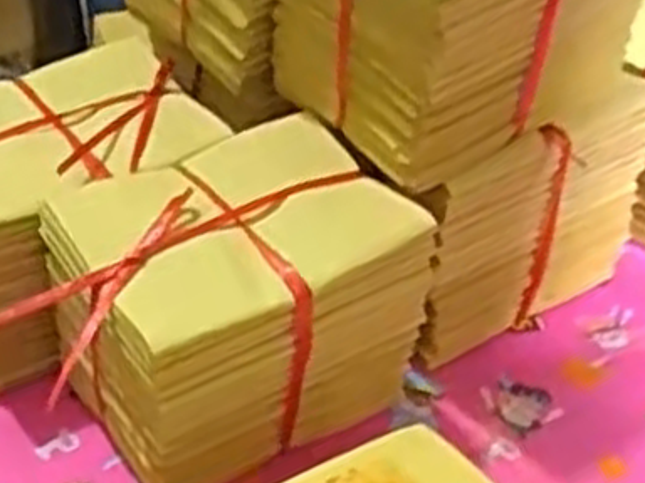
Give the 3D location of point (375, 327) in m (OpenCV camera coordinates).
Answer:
(0.026, 0.044, 0.599)

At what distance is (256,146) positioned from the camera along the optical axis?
2.063 ft

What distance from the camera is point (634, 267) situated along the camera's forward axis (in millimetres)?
771

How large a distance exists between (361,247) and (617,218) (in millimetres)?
227

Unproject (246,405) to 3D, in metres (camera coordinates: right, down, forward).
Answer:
(-0.038, 0.081, 0.573)

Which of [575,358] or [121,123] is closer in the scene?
[121,123]

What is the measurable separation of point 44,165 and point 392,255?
18.3 cm

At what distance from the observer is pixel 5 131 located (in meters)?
0.62

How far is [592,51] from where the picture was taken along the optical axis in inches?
24.79

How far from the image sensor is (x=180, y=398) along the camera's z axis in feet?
1.77

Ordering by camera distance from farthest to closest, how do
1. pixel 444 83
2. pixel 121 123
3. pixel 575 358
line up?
pixel 575 358
pixel 121 123
pixel 444 83

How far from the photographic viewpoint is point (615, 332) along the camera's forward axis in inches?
28.95

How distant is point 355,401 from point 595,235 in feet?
0.62

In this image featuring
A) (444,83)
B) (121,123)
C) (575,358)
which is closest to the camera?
(444,83)

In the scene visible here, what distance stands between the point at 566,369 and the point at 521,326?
40mm

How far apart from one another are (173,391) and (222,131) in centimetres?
16.3

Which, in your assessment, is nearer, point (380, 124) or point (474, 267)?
point (380, 124)

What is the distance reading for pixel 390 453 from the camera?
55.2cm

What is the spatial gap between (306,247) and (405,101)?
86 mm

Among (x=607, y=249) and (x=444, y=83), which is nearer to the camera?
(x=444, y=83)

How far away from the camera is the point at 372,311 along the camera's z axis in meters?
0.59

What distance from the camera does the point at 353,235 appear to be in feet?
1.87

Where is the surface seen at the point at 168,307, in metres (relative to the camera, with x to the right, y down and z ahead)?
(-0.072, 0.031, 0.541)
